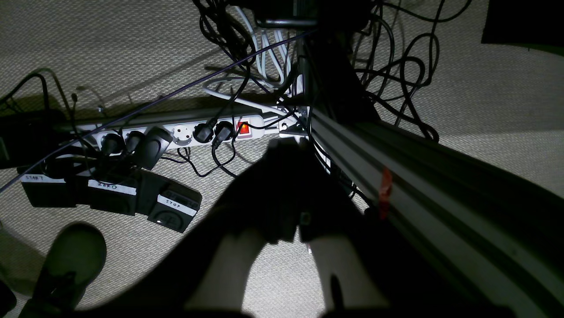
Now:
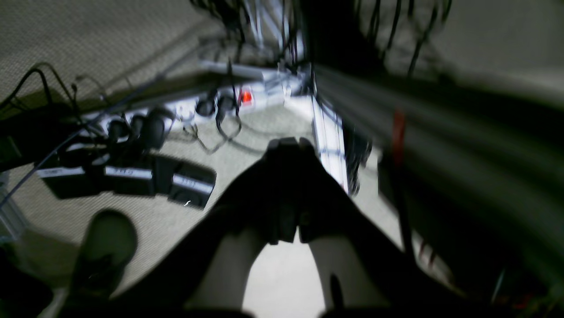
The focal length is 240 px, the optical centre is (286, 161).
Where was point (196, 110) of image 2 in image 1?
[194, 135]
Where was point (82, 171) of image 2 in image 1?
[63, 180]
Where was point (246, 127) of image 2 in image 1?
[239, 157]
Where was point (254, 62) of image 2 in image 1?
[255, 97]
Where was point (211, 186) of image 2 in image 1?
[195, 210]
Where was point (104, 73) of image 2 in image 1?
[107, 87]
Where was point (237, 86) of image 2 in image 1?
[236, 117]
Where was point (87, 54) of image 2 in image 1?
[92, 66]
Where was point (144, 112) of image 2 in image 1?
[142, 130]
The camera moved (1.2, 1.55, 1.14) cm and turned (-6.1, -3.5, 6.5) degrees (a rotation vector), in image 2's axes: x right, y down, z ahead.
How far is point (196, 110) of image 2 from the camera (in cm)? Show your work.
Same point in image 1: (194, 135)
Lens distortion: small
Corrected for the turn = (194, 135) rotated by (6.1, 3.5, -6.5) degrees = (205, 119)
Shift in x = 205 − 196 = 9 px, too small to triangulate
Depth ≈ 45.8 cm
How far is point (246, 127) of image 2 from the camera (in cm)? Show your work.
Same point in image 1: (239, 157)
Lens distortion: small
Corrected for the turn = (239, 157) rotated by (6.1, 3.5, -6.5) degrees = (252, 136)
Shift in y = 136 − 127 = 9 px, too small to triangulate
Depth ≈ 57.9 cm
